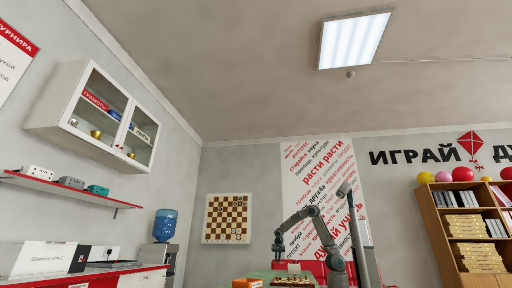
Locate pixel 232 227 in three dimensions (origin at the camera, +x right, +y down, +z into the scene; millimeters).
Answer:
(-393, 1398, 3570)

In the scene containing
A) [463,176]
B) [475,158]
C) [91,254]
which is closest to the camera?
[91,254]

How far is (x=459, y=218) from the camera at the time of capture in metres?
2.75

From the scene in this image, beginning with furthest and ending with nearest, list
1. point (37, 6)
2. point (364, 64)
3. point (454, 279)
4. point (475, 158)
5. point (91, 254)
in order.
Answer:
point (475, 158) > point (454, 279) > point (364, 64) > point (91, 254) > point (37, 6)

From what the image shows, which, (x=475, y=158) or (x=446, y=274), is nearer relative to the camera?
(x=446, y=274)

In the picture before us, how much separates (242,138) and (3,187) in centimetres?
316.1

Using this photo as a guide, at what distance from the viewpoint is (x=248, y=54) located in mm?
2371

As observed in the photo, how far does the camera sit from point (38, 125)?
143.4cm

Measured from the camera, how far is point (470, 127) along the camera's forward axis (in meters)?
3.61

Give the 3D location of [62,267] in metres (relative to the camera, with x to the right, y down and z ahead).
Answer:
(-1.075, 0.686, 1.185)

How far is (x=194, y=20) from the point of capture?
2024 millimetres

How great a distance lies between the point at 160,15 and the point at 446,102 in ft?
12.66

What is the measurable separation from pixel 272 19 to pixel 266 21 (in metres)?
0.06

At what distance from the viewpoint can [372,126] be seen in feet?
12.19

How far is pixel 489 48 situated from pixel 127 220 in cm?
429.2

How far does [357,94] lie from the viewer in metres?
2.96

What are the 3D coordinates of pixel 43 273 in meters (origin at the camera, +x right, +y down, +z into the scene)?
(-1.091, 0.665, 1.095)

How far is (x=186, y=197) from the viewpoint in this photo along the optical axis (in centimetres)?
363.3

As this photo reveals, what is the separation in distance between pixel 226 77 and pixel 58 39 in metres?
1.56

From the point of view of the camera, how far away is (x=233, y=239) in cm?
348.5

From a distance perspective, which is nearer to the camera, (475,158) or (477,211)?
(477,211)

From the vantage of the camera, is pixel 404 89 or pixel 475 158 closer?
pixel 404 89

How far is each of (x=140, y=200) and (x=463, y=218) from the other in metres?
4.07
